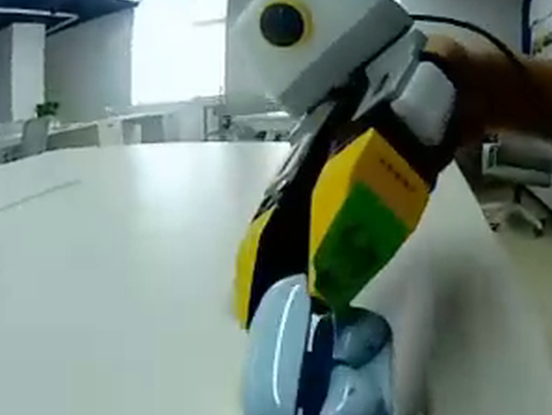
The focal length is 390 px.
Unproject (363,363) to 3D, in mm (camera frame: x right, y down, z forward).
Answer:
(22, 40, 93)

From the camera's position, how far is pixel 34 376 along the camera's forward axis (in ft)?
0.467

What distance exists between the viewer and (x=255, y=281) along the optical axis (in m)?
0.121

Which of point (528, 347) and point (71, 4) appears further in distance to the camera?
point (71, 4)

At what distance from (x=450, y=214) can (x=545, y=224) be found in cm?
301.5

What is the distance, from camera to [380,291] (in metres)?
0.214

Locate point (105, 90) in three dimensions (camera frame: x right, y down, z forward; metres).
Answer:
(-2.776, -1.864, 5.651)

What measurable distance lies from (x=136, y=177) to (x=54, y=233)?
23.6 centimetres

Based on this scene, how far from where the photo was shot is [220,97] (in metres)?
5.118

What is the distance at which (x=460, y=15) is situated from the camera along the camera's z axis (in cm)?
396.9

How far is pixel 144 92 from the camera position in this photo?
5.525 m

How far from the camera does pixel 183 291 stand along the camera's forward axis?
0.732ft

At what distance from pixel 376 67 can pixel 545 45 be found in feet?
13.223

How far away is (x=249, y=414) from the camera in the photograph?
0.283 feet

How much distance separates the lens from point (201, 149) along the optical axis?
2.660 ft

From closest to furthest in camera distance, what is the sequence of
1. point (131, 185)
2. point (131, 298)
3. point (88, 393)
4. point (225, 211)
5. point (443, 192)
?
point (88, 393) < point (131, 298) < point (225, 211) < point (443, 192) < point (131, 185)

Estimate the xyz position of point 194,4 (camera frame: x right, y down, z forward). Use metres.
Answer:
(-1.273, -2.895, 5.036)

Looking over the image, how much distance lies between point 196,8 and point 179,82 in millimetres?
1109

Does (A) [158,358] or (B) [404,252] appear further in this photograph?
(B) [404,252]

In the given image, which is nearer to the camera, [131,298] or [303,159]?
[303,159]

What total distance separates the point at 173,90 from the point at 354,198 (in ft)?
18.881

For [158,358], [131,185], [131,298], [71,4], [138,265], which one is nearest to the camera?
[158,358]

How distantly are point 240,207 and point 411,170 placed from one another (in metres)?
0.292
